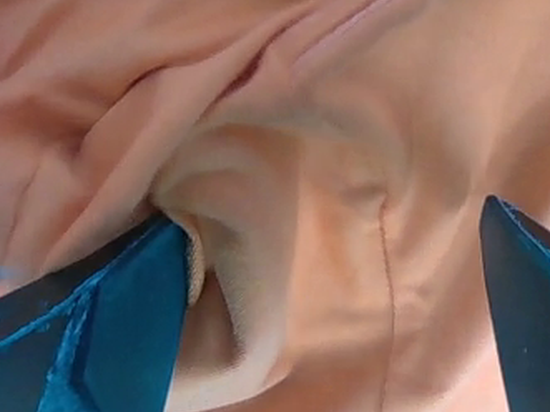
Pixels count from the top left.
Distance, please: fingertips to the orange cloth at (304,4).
roughly 2.0 inches
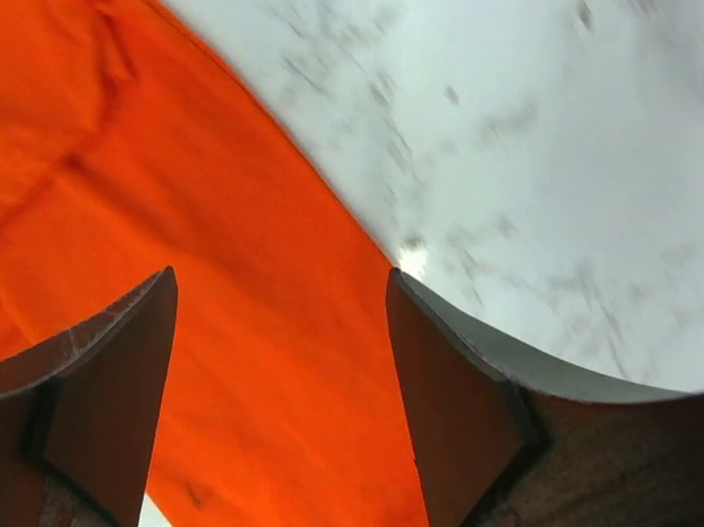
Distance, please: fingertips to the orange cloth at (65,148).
roughly 8.3 inches
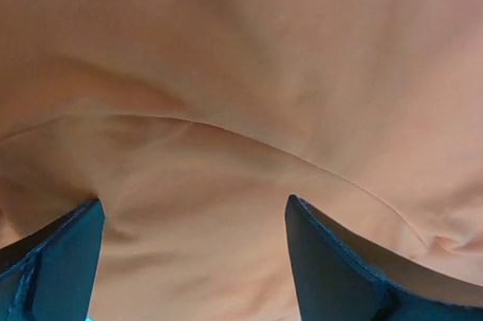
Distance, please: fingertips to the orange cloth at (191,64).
roughly 2.1 inches
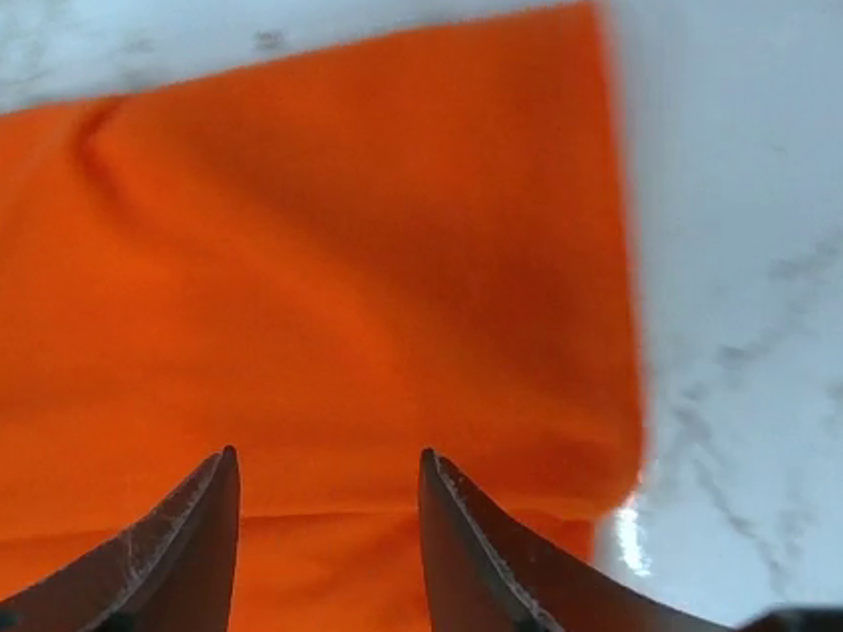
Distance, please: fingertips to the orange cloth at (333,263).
roughly 3.0 inches
